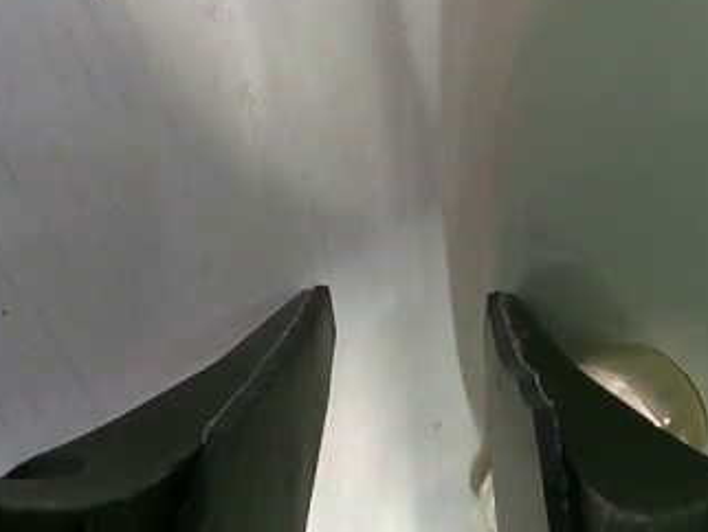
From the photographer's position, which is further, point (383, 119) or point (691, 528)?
point (383, 119)

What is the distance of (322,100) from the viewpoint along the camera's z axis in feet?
0.46

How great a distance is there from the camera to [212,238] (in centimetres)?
13.9

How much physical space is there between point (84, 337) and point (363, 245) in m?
0.05

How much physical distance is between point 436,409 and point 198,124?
0.312ft

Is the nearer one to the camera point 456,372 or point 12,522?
point 12,522

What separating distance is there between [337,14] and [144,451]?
0.08 meters

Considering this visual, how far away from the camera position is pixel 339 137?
0.476 feet

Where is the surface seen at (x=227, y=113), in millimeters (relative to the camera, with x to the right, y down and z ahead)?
(-19, -23, 131)

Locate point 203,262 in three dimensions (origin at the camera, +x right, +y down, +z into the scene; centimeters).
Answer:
(-2.4, -0.1, 14.0)

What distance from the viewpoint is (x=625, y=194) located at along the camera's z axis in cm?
11.0

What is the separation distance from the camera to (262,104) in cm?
13.4

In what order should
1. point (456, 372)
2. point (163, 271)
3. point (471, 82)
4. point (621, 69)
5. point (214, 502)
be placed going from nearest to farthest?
point (214, 502), point (621, 69), point (163, 271), point (471, 82), point (456, 372)

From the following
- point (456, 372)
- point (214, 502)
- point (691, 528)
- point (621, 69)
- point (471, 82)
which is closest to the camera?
point (691, 528)

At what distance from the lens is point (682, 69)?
0.10 m

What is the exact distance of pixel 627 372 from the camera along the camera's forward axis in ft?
0.38

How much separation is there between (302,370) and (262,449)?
0.083 feet

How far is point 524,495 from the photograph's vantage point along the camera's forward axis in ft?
0.31

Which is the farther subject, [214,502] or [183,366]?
[183,366]

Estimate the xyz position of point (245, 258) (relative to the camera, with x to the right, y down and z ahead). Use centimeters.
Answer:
(-1.8, -0.1, 14.5)

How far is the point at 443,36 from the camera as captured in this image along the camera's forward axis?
0.489 feet

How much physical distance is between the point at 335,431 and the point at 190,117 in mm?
77
